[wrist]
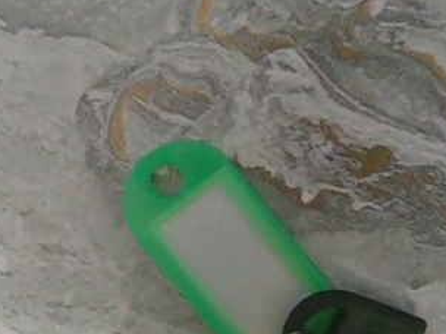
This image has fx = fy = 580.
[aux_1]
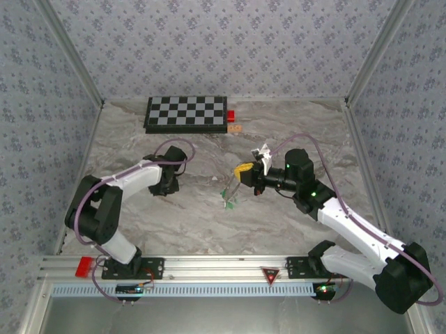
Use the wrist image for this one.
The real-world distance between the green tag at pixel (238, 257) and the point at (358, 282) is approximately 0.9 inches.
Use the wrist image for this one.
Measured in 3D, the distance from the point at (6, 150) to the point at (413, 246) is 3.0 inches.
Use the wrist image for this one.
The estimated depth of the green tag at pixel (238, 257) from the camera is 4.1 inches.
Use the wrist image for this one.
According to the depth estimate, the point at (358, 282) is 4.1 inches from the camera.
